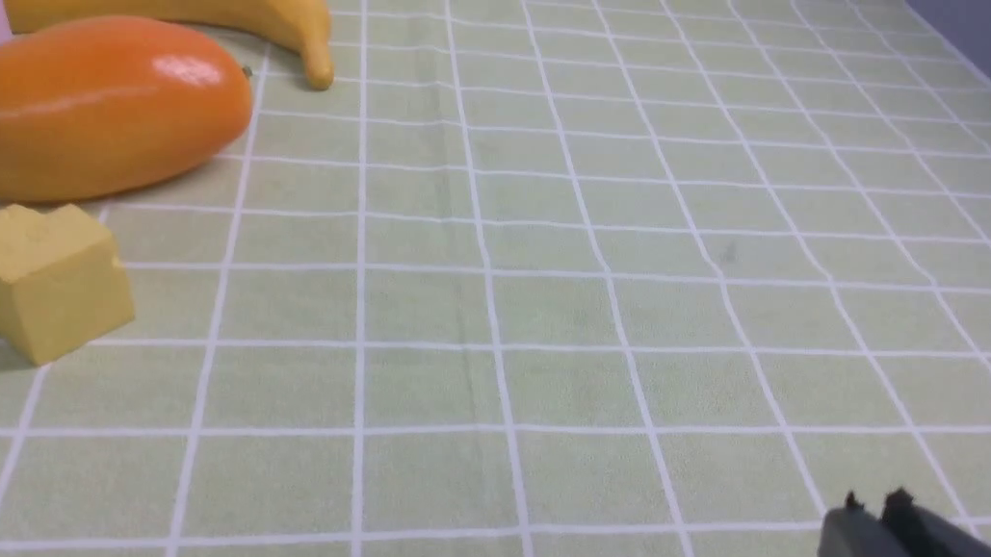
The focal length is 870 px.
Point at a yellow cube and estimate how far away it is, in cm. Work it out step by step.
Pixel: (40, 280)
Edge pixels: (16, 205), (75, 350)
Span in the image = sqrt((75 - 16)**2 + (350 - 205)**2) = 157 px
Actual span ~ 4.8 cm
Depth = focal length * actual span / span in the image = 870 * 4.8 / 157 = 26.6 cm
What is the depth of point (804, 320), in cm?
34.7
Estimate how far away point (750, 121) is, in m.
0.47
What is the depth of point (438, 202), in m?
0.37
